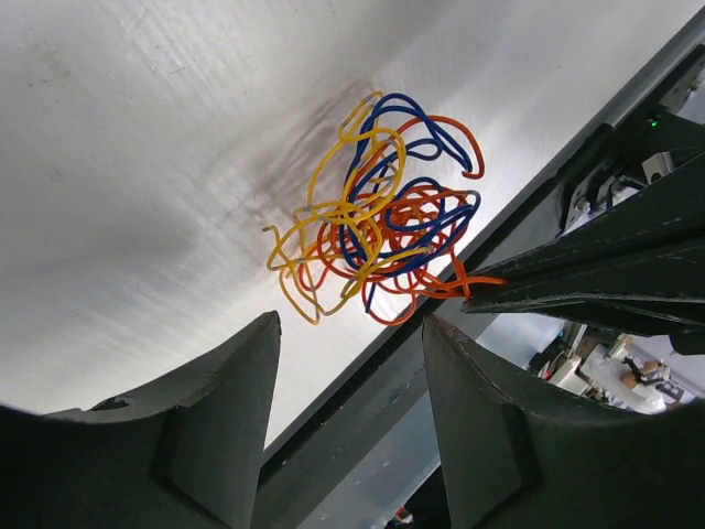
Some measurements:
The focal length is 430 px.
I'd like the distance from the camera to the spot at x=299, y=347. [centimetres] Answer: 23.0cm, roughly.
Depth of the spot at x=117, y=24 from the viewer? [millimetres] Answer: 96mm from the camera.
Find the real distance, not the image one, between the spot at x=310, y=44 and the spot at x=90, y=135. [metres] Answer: It's about 0.067m.
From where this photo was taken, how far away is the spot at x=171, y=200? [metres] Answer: Estimated at 0.130m.
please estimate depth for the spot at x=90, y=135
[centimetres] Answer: Its depth is about 10.5cm.
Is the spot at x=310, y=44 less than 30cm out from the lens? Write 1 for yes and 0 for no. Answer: 1
